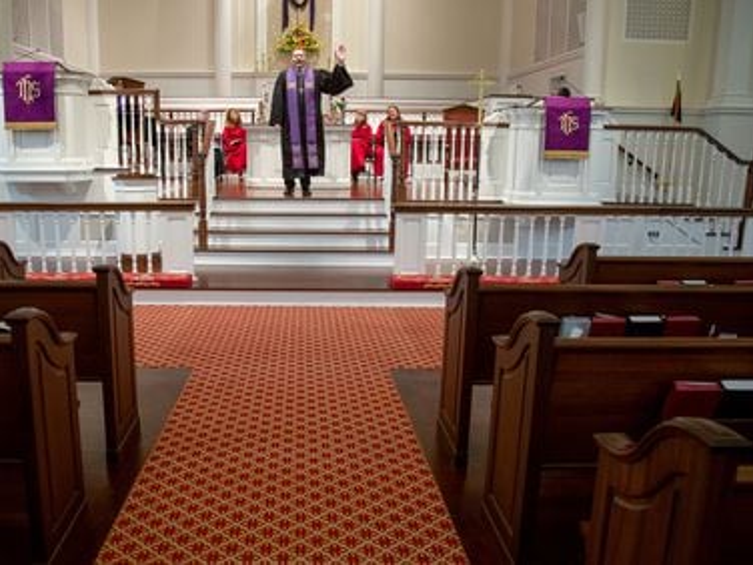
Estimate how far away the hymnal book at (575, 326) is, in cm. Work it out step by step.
Edge pixels: (560, 326), (590, 326)
True span ≈ 13.9 cm
Span in the image = 590 - 560 = 30 px
Focal length ≈ 710 px
Depth = focal length * true span / span in the image = 710 * 13.9 / 30 = 329.0 cm
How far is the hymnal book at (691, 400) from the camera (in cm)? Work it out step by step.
Edge pixels: (665, 399), (720, 399)
True span ≈ 19.4 cm
Span in the image = 720 - 665 = 55 px
Depth = focal length * true span / span in the image = 710 * 19.4 / 55 = 250.4 cm
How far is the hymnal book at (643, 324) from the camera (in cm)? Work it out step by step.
Edge pixels: (626, 325), (664, 325)
True span ≈ 16.7 cm
Span in the image = 664 - 626 = 38 px
Depth = focal length * true span / span in the image = 710 * 16.7 / 38 = 312.0 cm
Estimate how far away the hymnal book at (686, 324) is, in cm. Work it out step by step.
Edge pixels: (664, 326), (703, 326)
True span ≈ 17.4 cm
Span in the image = 703 - 664 = 39 px
Depth = focal length * true span / span in the image = 710 * 17.4 / 39 = 316.8 cm
